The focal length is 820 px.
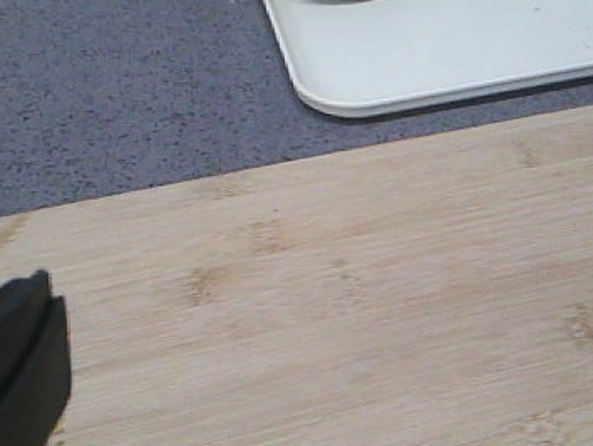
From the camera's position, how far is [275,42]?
46.0 cm

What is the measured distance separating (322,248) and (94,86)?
7.21 inches

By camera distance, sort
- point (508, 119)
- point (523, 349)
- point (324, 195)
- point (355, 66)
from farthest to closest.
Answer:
point (355, 66), point (508, 119), point (324, 195), point (523, 349)

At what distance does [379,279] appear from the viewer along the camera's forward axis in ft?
1.028

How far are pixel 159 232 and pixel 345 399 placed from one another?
107mm

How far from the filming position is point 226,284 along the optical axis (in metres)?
0.315

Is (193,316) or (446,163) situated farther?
(446,163)

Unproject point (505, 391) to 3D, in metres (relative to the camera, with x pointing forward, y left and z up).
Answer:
(0.276, -0.069, -0.055)

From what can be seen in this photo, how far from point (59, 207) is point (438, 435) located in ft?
0.594

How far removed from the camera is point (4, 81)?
44.8cm

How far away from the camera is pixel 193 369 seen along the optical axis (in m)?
0.289

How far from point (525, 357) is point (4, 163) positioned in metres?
0.255

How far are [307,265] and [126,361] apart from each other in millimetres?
74

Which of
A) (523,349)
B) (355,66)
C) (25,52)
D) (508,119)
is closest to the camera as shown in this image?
(523,349)

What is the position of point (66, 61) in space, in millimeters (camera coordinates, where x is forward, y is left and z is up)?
(458, 127, 90)

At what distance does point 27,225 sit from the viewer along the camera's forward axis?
0.344m

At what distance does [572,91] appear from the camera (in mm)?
413

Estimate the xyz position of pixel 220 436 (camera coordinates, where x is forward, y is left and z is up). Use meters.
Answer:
(0.271, 0.024, -0.067)

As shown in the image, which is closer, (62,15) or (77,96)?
(77,96)

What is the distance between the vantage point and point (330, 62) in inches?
17.21

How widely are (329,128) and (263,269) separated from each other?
0.354ft

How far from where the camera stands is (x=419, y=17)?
1.532 feet

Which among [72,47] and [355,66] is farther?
[72,47]
